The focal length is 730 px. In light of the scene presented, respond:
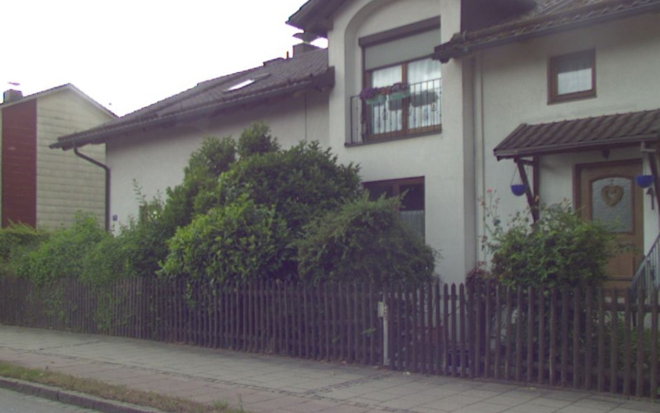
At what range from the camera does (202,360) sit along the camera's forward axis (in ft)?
31.9

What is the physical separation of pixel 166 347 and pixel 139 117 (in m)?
9.48

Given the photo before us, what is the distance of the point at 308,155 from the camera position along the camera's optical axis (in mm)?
12838

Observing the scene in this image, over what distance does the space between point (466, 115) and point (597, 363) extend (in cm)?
641

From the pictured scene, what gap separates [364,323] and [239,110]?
8732 mm

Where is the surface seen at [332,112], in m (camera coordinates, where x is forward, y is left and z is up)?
(14.69, -0.02, 1.82)

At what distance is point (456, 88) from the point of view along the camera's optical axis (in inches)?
507

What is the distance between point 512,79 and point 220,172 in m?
5.40

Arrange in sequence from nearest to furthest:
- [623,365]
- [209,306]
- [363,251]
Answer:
[623,365], [363,251], [209,306]

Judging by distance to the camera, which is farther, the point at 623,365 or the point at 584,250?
the point at 584,250

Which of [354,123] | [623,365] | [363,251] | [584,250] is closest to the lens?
[623,365]

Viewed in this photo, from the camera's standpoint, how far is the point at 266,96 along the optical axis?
48.9 feet

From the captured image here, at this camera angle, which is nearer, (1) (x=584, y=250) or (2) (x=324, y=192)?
(1) (x=584, y=250)

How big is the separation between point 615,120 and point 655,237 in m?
1.78

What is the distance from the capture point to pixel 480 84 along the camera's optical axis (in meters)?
13.0

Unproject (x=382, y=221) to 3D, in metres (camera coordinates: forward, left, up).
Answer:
(9.55, -0.68, -0.19)

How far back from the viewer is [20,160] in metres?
29.3

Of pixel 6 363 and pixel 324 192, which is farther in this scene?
pixel 324 192

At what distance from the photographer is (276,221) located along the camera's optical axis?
1106cm

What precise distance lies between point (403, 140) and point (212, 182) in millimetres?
3669

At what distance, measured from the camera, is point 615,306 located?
7.03 m

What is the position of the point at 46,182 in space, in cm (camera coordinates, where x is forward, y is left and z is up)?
(3000, 1197, 97)

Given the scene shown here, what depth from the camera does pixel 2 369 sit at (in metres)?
8.64
